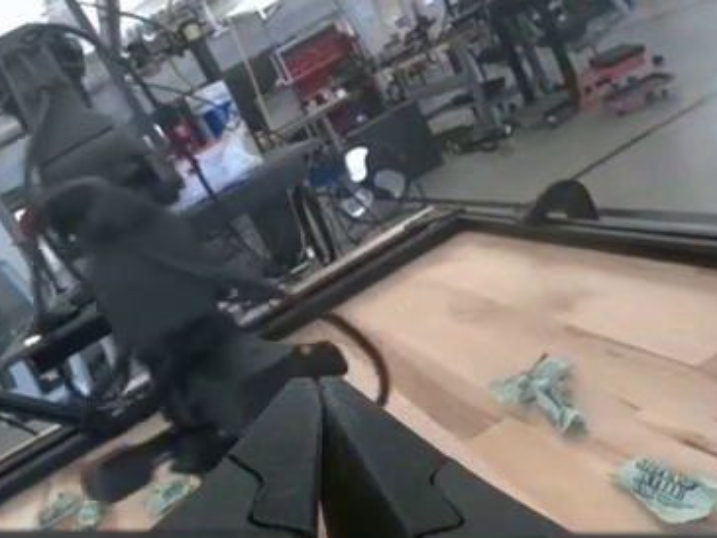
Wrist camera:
how much further back is pixel column 230, row 30 compared to pixel column 409, row 319
A rough figure will do.
Behind pixel column 409, row 319, at a greater camera distance, sits pixel column 230, row 30, by 3.6 m.

Along the viewing direction, how far away is pixel column 460, row 291? A rough figure will do.
In this image, the depth of pixel column 460, row 291 is roughly 0.7 m.

What's the depth to pixel column 458, row 91? A rough figure will do.
The distance from the camera to pixel column 458, row 91 comes out to 4.9 m.

depth check: pixel column 619, row 201 beyond pixel column 209, row 112?
yes

Is pixel column 382, row 124 less than 11 m away from where the picture was taken?
yes

Measure the straight-line distance from pixel column 209, row 112 to pixel column 230, row 30. A rough figure will do.
The Euclidean distance from pixel column 209, row 112 to pixel column 230, row 30 measures 3.0 m.

